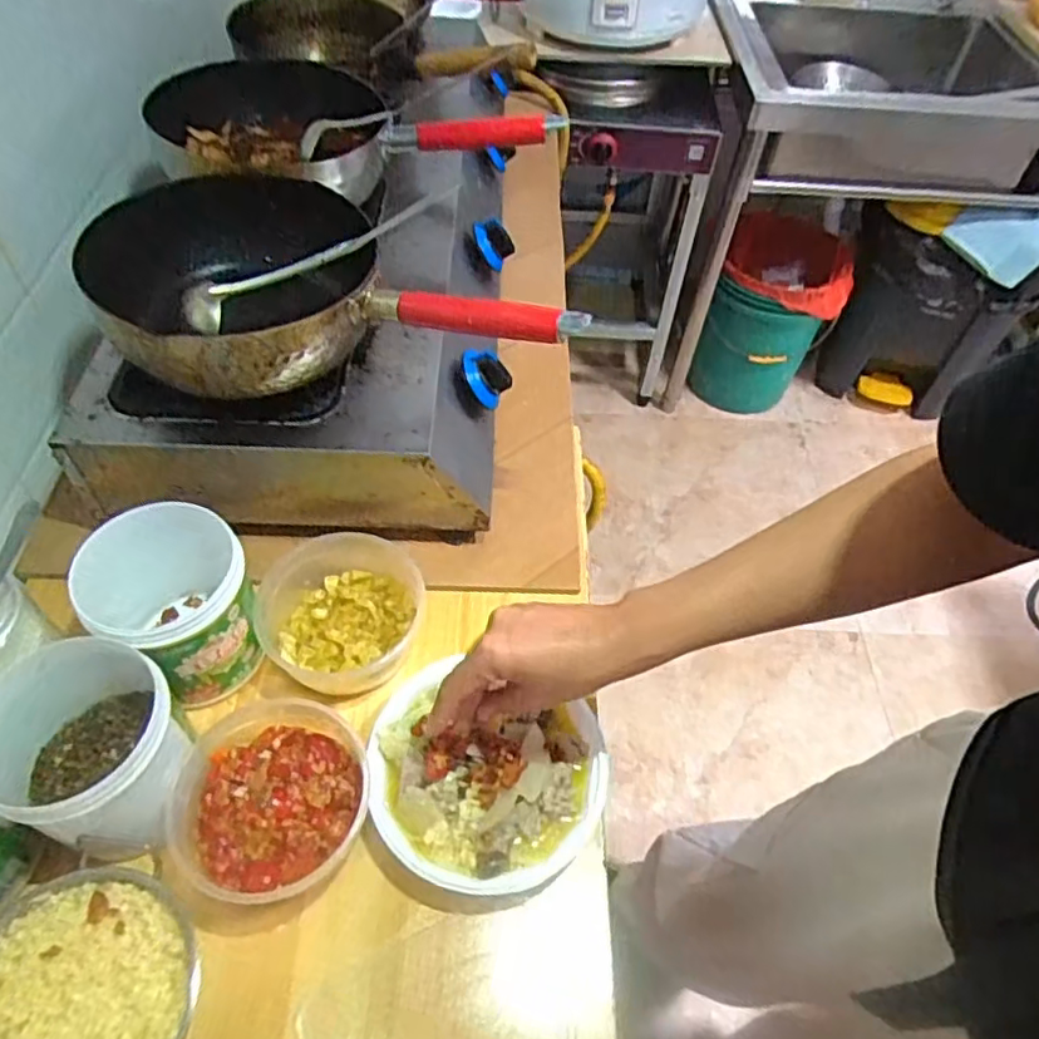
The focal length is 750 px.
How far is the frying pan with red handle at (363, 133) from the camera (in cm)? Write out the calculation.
Opposite edges: (159, 82), (545, 141)
Real span ≈ 39.3 cm
Span in pixels = √((545 - 159)² + (141 - 82)²) = 390 px
Distance = focal length · real span / span in pixels = 750 · 39.3 / 390 = 75.6 cm
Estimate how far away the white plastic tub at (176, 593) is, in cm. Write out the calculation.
Opposite edges: (181, 501), (183, 707)
Real span ≈ 15.5 cm
Span in pixels = √((183 - 181)² + (707 - 501)²) = 206 px
Distance = focal length · real span / span in pixels = 750 · 15.5 / 206 = 56.4 cm
